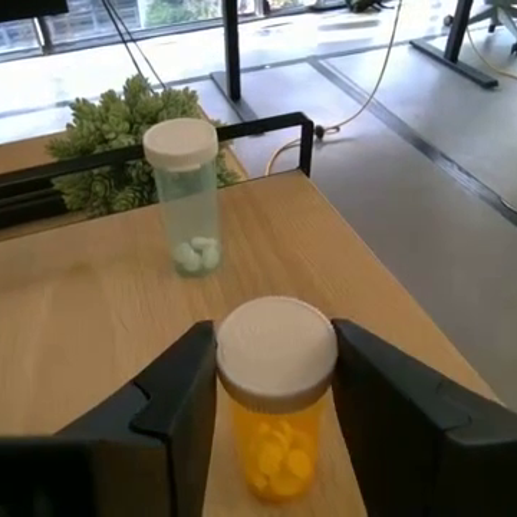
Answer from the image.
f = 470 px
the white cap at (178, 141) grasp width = 2.6cm
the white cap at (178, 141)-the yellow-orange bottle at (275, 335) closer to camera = the yellow-orange bottle
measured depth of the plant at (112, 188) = 34.6cm
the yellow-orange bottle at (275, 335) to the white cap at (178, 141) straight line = 9.1cm
